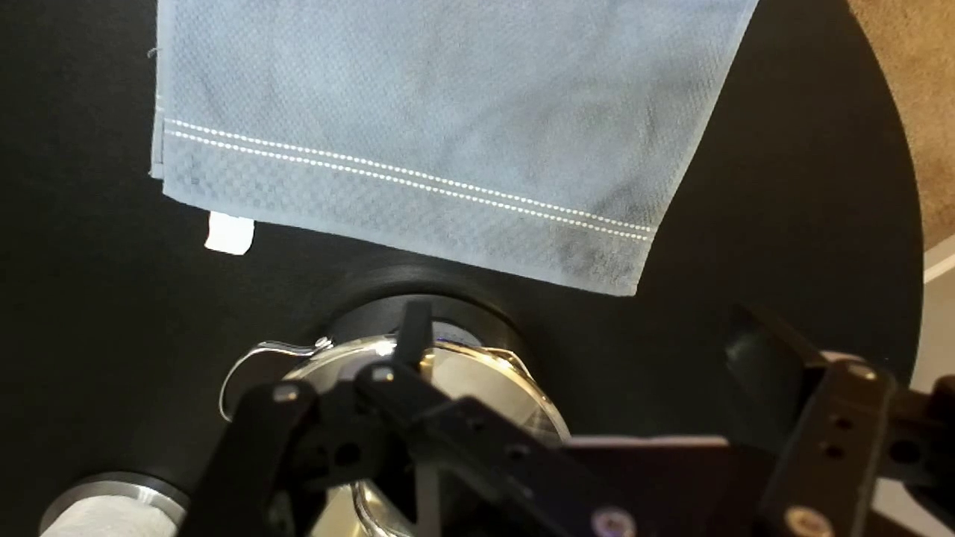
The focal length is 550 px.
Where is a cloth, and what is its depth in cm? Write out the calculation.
Pixel: (465, 131)
Edge pixels: (153, 147), (694, 147)
Size in the image = 694 - 153 = 541 px
True size ≈ 43.5 cm
Distance = focal length * true size / size in the image = 550 * 43.5 / 541 = 44.2 cm
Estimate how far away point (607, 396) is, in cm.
52.0
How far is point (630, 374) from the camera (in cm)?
51.2
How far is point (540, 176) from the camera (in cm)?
44.9
